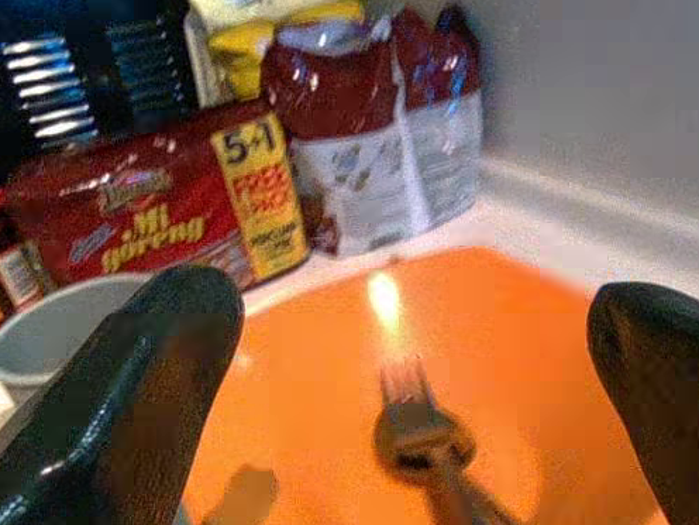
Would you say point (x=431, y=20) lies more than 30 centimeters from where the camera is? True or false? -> true
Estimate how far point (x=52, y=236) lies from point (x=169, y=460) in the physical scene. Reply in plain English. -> Looks like 32.4 centimeters.
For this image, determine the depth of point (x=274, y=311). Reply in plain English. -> About 28.6 centimeters.
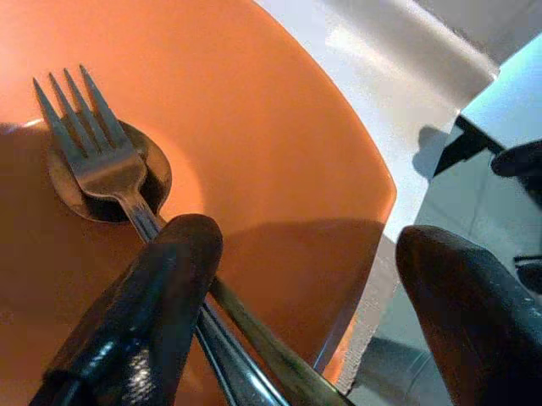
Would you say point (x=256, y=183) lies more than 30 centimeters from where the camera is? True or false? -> false
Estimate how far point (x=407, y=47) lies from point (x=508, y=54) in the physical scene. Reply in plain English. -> Looks like 6.5 centimeters.
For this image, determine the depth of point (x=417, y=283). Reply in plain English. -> About 8.9 centimeters.
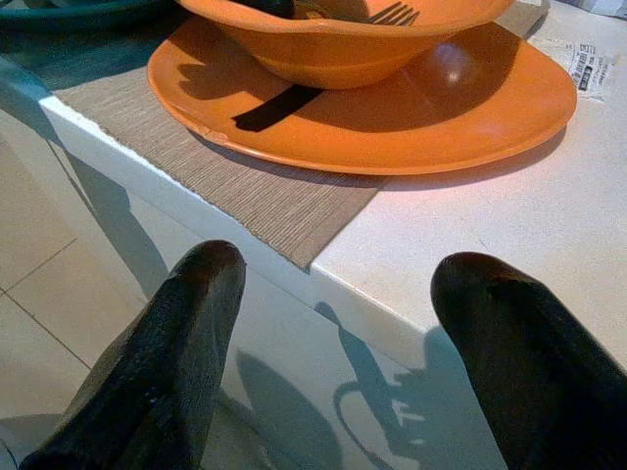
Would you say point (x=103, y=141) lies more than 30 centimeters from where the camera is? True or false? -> false
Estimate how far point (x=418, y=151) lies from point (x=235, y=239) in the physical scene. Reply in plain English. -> Looks like 9.6 centimeters.
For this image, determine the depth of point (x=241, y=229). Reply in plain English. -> About 17.5 centimeters.
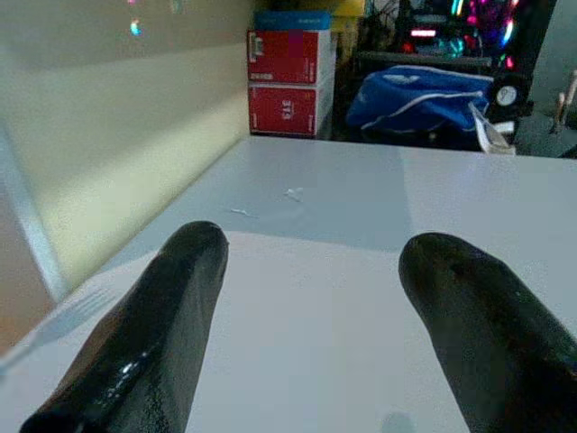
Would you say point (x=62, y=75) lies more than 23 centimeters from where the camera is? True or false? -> true
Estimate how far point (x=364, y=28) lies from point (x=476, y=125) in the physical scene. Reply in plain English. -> Looks like 60.3 centimeters.
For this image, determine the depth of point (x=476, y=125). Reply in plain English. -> About 74.0 centimeters.
